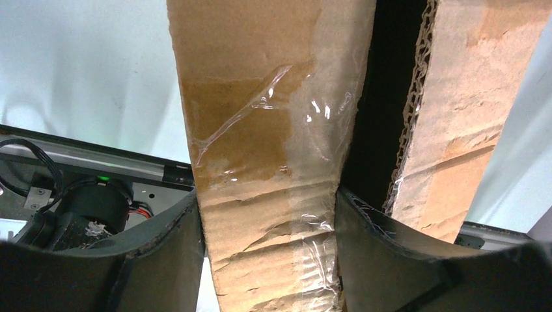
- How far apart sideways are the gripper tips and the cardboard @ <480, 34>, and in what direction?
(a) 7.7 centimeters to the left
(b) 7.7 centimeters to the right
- b
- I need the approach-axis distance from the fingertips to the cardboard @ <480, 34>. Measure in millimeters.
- 18 millimeters
